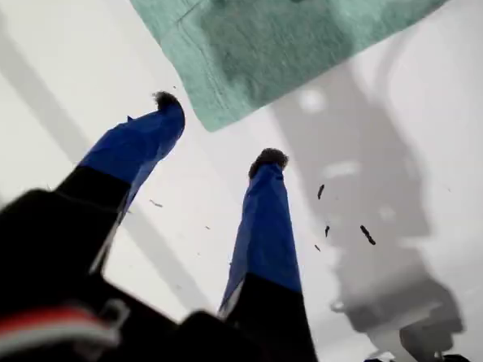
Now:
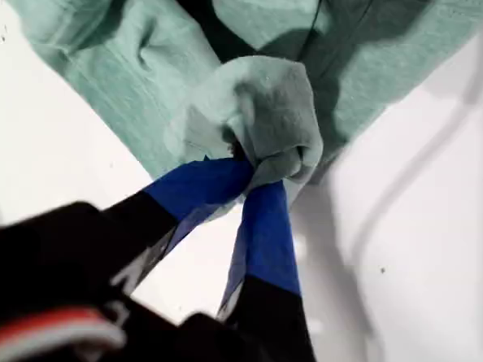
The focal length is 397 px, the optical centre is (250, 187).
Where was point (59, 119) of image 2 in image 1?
out of view
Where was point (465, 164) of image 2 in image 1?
out of view
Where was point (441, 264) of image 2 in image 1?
out of view
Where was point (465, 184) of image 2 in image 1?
out of view
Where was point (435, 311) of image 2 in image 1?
out of view
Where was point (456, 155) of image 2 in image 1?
out of view
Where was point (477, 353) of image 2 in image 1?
out of view
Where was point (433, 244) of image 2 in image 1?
out of view
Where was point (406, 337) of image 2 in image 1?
out of view
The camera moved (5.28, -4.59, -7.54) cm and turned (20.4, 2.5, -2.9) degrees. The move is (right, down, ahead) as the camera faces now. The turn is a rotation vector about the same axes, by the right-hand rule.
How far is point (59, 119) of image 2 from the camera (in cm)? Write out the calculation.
In image 1: out of view, so can't triangulate
Estimated depth ~ 29.4 cm
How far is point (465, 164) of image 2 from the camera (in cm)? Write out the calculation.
In image 1: out of view, so can't triangulate
Estimated depth ~ 20.8 cm
